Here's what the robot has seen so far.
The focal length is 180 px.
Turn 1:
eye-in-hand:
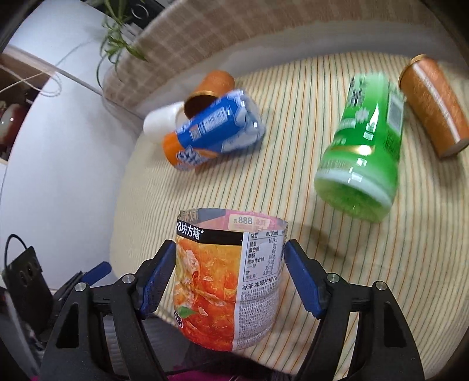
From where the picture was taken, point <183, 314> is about 4 inches away.
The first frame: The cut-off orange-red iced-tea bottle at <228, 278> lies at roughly 3 inches from the camera.
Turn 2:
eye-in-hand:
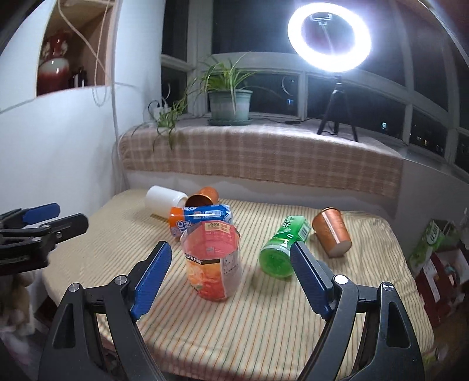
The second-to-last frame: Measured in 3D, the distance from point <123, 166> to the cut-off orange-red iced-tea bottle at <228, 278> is 21 inches.
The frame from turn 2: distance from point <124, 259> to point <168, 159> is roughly 13 inches
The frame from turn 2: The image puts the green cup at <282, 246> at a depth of 10 inches.
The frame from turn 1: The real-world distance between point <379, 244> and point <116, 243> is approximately 19 inches.
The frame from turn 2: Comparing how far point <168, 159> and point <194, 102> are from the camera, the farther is point <194, 102>.
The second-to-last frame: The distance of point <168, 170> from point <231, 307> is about 11 inches.
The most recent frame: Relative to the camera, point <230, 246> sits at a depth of 9 inches.
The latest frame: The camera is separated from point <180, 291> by 10 inches.
